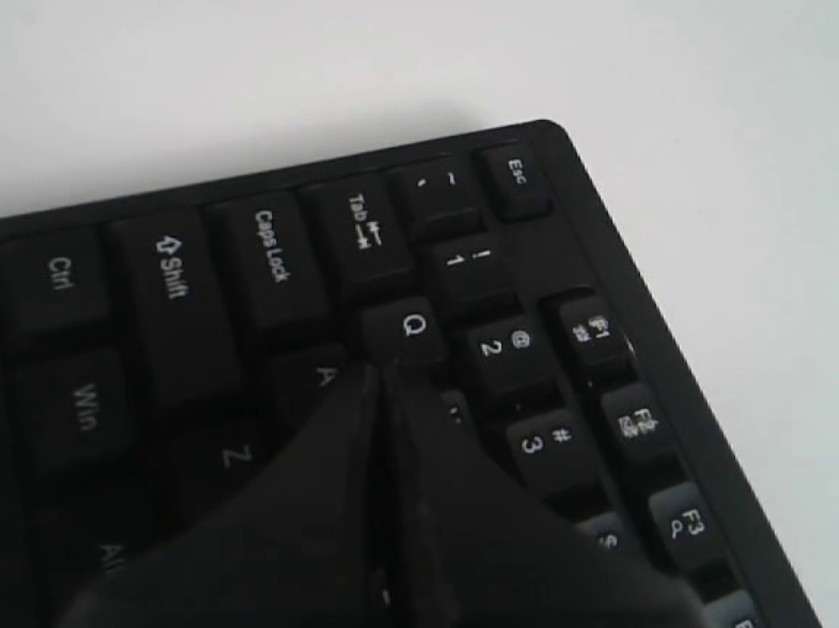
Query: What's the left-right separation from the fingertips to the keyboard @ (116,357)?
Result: left: 45 mm
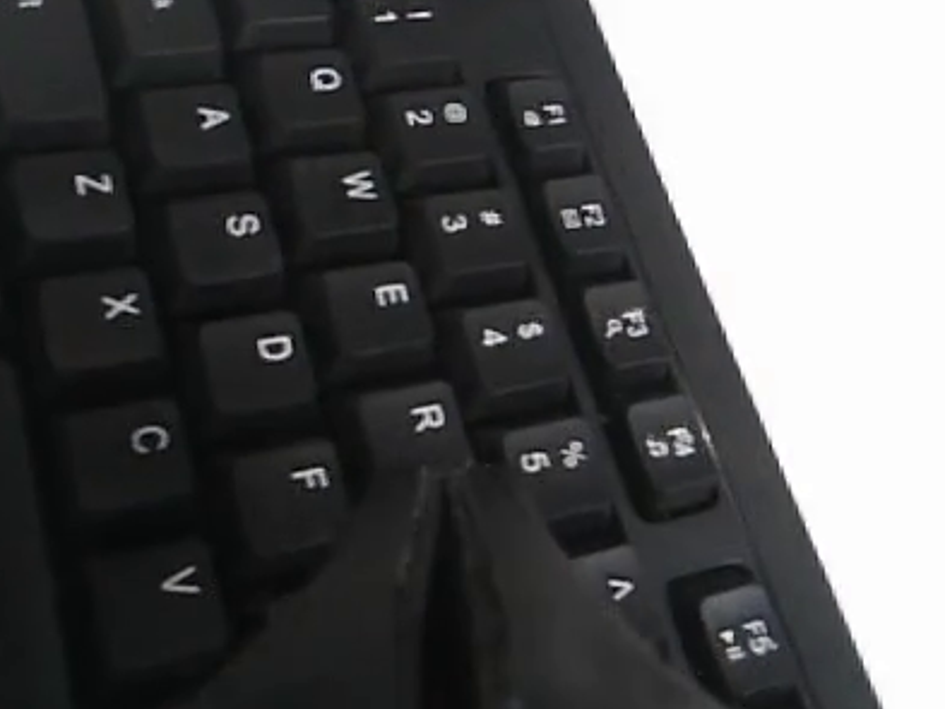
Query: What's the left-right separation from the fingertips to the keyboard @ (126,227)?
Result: left: 42 mm
